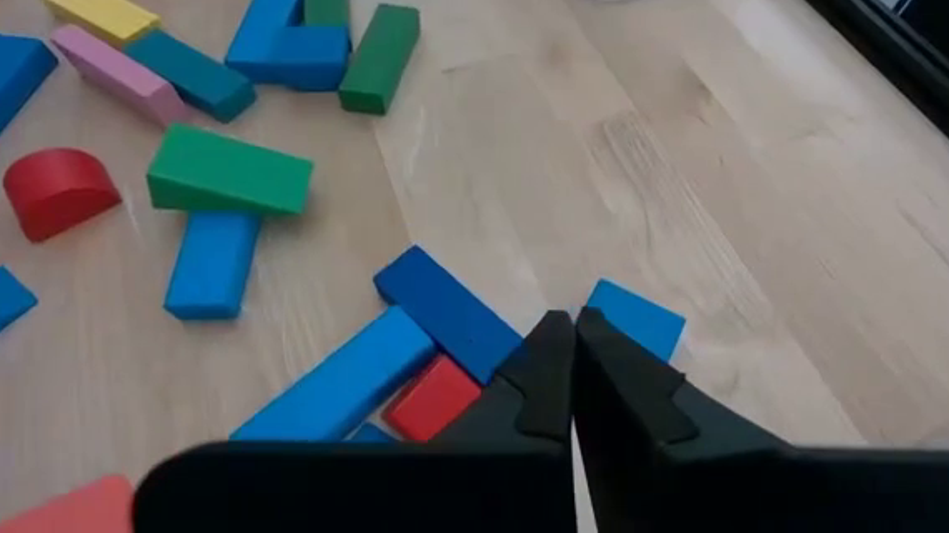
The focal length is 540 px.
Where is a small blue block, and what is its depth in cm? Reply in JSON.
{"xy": [208, 282], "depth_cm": 21.8}
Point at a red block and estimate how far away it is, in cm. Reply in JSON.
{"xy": [442, 392], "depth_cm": 19.2}
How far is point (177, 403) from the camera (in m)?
0.206
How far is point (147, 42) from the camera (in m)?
0.287
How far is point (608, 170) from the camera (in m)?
0.277
